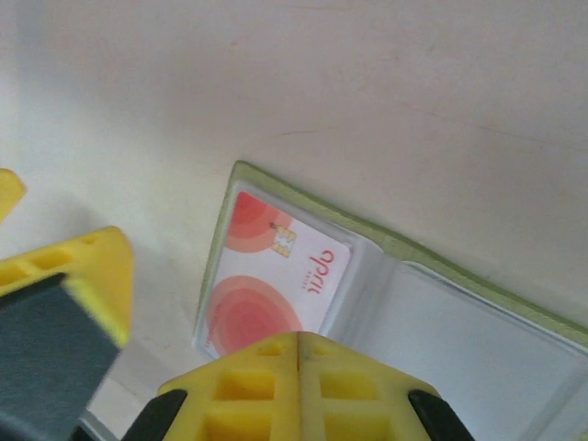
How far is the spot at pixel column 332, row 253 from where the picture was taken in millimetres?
133
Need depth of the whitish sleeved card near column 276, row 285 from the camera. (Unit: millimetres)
149
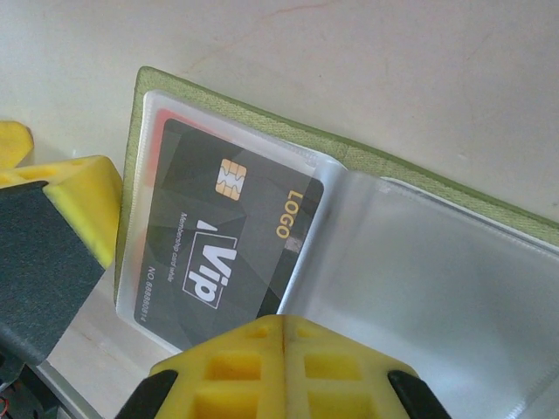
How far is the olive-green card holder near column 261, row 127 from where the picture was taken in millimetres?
100
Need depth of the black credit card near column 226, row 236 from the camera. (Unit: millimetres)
107
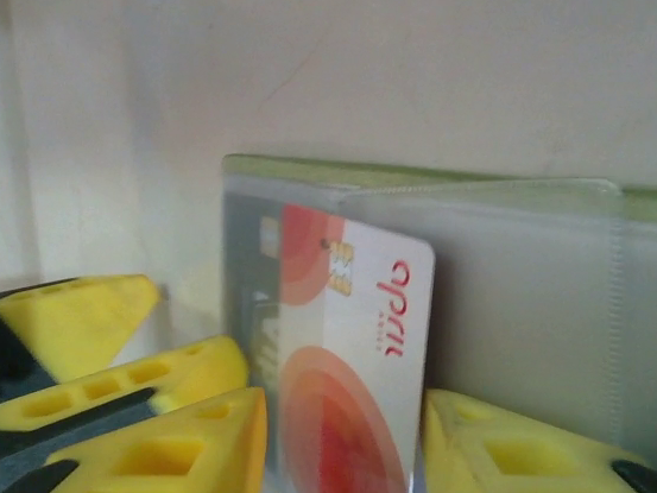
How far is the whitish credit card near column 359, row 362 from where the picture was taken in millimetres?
106
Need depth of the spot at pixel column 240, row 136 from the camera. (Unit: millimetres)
160
